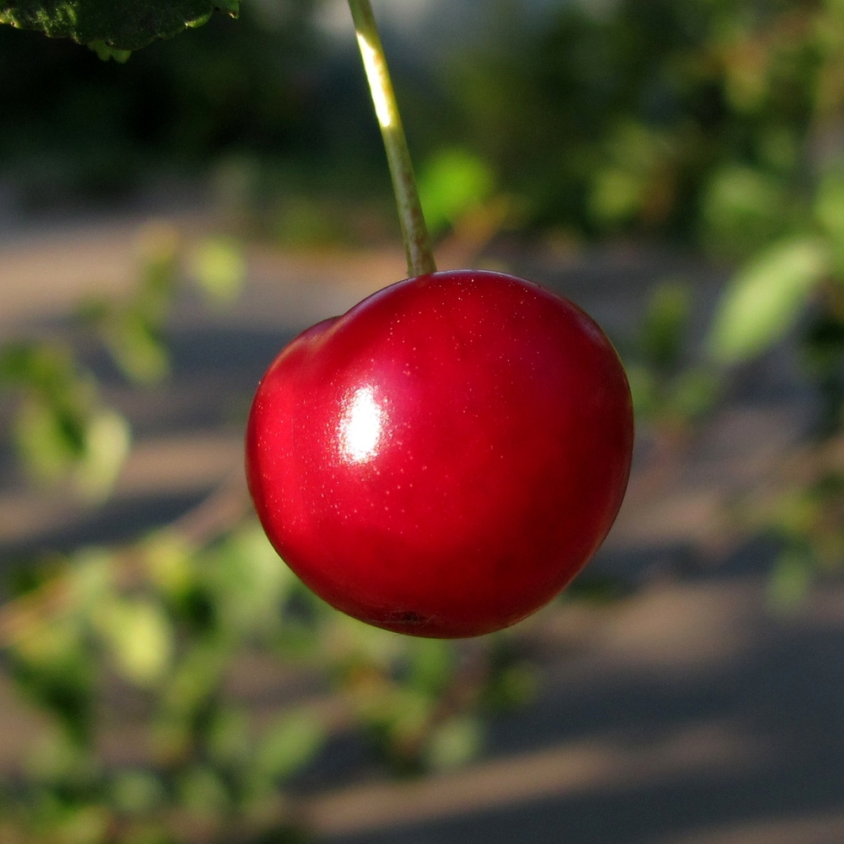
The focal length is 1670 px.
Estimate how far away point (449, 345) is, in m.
0.090
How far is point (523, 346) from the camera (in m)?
0.090
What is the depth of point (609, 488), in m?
0.093
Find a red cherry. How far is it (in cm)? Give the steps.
Pixel: (442, 452)
Endpoints: (267, 527), (624, 378)
Apparent span = sqrt((624 - 267)**2 + (527 - 378)**2) = 387 px
Real span ~ 2.1 cm
Distance from the camera = focal length * real span / apparent span = 1670 * 2.1 / 387 = 9.1 cm
